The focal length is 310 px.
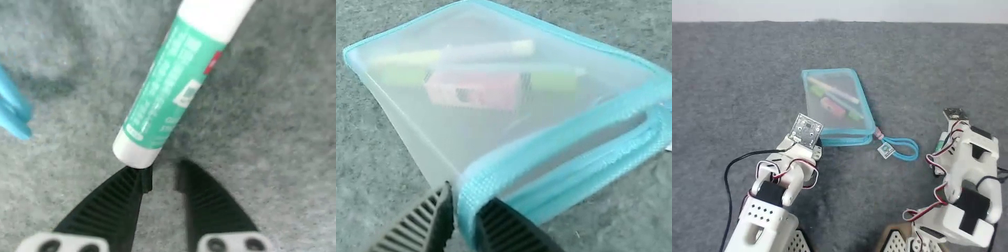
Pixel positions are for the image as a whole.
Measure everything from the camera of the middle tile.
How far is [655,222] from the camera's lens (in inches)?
6.58

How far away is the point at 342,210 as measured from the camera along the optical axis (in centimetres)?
18.5

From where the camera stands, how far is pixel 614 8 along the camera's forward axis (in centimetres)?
23.4

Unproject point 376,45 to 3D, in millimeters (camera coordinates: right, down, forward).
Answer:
(-98, -62, 241)

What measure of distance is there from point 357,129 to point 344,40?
0.091 m

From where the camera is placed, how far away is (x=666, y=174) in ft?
0.583

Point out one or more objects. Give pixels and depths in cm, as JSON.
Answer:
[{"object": "pouch", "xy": [507, 111], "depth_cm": 19.3}]

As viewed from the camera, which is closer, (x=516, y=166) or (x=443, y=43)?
(x=516, y=166)

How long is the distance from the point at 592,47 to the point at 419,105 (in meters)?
0.120

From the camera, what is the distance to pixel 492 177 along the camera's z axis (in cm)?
11.9

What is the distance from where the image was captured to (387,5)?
0.894 feet

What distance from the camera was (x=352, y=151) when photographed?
203 mm

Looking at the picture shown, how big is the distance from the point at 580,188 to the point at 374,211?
0.397 feet

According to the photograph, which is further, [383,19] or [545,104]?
[383,19]

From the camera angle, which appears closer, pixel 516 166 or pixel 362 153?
pixel 516 166

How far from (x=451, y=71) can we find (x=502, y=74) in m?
0.036

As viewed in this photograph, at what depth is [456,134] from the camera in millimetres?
189

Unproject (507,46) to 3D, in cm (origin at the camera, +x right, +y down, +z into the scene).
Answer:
(0.2, -5.5, 22.4)
